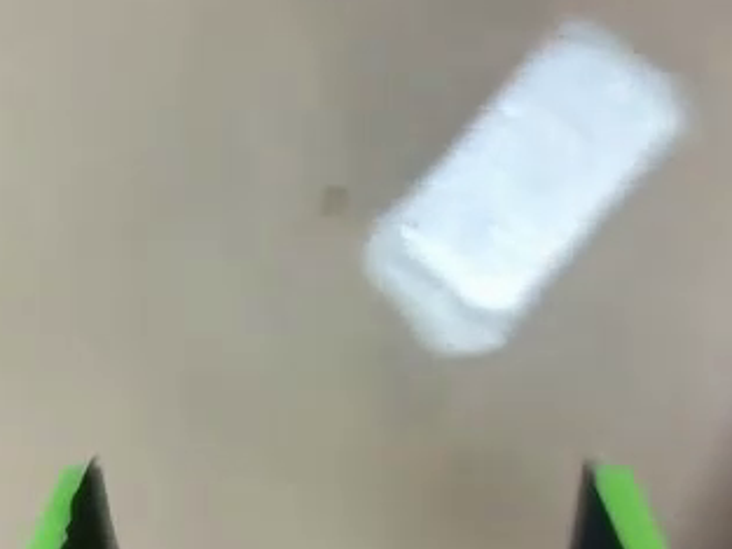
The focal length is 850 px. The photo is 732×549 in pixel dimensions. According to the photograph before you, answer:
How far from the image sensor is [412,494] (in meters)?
0.43

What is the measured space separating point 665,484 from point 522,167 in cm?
18.3

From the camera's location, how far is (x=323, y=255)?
453 millimetres

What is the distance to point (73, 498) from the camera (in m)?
0.12

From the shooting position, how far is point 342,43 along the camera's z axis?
466 millimetres

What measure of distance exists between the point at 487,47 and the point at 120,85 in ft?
0.71

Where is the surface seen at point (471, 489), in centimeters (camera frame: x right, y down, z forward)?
(5.6, 11.2, 43.1)

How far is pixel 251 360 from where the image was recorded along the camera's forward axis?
45.2 cm

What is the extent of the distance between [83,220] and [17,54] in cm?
12.3

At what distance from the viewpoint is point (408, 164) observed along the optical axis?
453 mm

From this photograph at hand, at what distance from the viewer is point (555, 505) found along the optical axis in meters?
0.42

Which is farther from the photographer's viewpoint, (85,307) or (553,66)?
(85,307)

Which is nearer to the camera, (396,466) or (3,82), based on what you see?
(396,466)

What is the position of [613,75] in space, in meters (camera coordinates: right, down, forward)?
(0.121, -0.095, 0.393)

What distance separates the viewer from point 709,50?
43.9 centimetres

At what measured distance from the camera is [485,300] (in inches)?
15.28

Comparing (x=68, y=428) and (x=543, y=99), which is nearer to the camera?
(x=543, y=99)

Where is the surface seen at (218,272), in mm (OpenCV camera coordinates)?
(-80, -1, 460)

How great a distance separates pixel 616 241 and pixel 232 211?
208 mm

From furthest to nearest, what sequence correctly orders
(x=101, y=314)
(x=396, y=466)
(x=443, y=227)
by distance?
(x=101, y=314) > (x=396, y=466) > (x=443, y=227)

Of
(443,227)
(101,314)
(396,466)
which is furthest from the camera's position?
(101,314)

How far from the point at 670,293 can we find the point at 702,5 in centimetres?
16.5

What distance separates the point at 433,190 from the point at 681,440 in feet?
0.61
